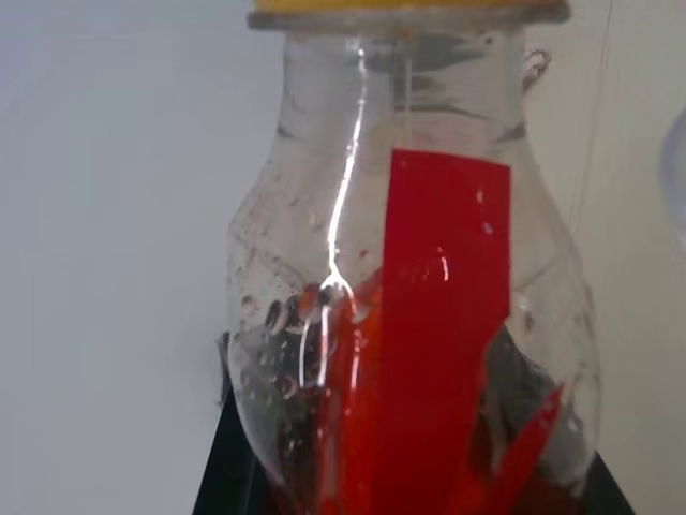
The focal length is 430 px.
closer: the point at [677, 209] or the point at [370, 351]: point at [370, 351]
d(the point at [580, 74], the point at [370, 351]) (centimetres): 40.2
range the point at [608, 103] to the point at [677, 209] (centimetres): 14.1
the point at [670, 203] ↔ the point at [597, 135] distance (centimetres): 10.7
